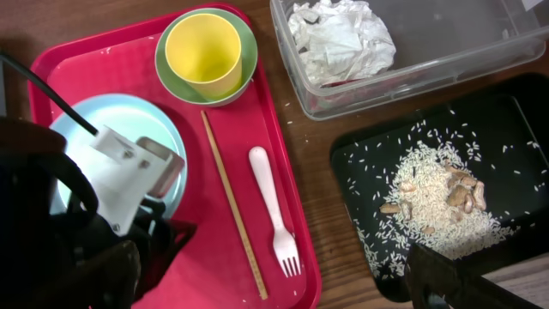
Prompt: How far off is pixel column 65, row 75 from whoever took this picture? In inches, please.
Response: approx. 14.7 inches

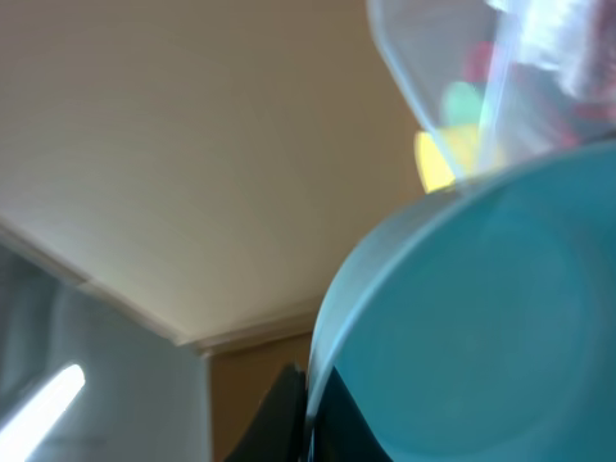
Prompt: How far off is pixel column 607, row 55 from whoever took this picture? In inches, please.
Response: approx. 8.2 inches

